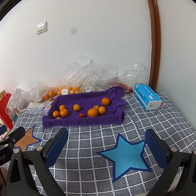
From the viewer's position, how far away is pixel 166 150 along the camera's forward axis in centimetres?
5.4

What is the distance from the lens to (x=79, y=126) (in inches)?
14.27

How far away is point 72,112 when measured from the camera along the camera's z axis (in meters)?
0.44

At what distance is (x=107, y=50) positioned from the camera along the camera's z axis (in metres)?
0.56

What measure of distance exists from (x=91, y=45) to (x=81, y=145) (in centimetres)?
55.7

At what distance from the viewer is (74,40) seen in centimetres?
51.1

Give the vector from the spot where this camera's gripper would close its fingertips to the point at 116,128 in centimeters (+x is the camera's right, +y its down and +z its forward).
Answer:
(5.8, 7.1, 20.8)

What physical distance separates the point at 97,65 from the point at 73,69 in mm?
150

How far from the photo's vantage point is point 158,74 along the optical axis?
0.58m

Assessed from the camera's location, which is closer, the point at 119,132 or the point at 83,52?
the point at 119,132

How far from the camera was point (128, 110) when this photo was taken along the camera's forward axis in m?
0.41

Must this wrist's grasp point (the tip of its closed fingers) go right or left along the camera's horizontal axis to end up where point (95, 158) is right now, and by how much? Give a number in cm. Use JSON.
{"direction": "left", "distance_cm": 2.5}

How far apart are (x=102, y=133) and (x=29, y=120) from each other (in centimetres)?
41.6

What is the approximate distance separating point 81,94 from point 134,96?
0.964 feet

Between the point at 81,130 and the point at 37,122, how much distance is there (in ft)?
0.85

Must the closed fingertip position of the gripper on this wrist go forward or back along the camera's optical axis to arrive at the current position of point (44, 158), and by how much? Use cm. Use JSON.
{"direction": "back", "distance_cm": 7.0}

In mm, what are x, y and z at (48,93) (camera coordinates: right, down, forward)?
(-348, -37, 583)

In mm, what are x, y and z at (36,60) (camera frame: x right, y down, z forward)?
(-465, -279, 545)

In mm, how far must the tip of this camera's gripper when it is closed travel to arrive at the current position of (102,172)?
177

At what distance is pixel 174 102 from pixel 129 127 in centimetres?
38.4

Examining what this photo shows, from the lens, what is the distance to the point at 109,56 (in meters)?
0.58

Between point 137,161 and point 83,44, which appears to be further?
point 83,44

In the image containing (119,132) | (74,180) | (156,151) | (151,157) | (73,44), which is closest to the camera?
(156,151)

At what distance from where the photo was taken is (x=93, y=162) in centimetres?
22.4

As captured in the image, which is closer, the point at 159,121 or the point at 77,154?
the point at 77,154

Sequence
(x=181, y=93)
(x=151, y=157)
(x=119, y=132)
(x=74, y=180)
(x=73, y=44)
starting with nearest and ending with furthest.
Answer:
1. (x=74, y=180)
2. (x=151, y=157)
3. (x=119, y=132)
4. (x=181, y=93)
5. (x=73, y=44)

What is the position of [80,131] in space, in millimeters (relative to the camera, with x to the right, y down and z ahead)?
(-70, 130, 343)
